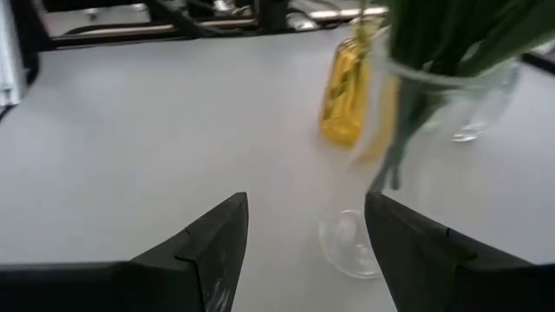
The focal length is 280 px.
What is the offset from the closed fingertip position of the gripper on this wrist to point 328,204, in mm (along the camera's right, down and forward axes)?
(28, 20, 119)

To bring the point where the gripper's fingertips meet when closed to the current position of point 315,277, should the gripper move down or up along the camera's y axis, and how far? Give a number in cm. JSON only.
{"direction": "down", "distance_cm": 6.0}

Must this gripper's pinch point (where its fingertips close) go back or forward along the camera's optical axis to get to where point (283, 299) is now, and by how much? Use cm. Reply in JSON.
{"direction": "forward", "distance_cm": 6.4}

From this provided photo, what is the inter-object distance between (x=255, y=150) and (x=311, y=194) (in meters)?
0.076

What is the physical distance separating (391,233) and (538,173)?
0.887 ft

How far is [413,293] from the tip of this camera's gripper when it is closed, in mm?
46

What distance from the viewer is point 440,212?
223mm

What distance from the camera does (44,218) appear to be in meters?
0.214

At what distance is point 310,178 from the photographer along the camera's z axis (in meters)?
0.250

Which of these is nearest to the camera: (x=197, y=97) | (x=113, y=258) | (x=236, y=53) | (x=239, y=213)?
(x=239, y=213)

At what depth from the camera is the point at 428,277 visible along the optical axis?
0.067m

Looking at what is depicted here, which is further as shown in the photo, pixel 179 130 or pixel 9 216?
pixel 179 130

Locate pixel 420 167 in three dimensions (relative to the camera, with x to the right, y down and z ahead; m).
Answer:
(0.131, 0.009, 0.263)

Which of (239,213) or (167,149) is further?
(167,149)

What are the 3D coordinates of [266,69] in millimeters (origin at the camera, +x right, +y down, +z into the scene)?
(-21, -129, 412)

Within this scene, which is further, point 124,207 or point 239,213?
point 124,207

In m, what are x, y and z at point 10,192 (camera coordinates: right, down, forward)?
(-0.225, 0.029, 0.232)

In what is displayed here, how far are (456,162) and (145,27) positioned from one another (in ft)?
1.642

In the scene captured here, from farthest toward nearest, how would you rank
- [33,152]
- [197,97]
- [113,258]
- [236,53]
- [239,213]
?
[236,53] → [197,97] → [33,152] → [113,258] → [239,213]

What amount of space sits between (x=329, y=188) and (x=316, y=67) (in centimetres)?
23.8

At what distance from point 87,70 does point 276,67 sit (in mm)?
272

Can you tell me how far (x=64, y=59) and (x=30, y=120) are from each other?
0.165m

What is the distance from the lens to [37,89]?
0.357 metres

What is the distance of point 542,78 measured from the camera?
1.339ft

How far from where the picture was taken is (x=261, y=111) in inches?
13.00

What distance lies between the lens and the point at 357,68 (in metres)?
0.236

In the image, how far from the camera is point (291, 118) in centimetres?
32.0
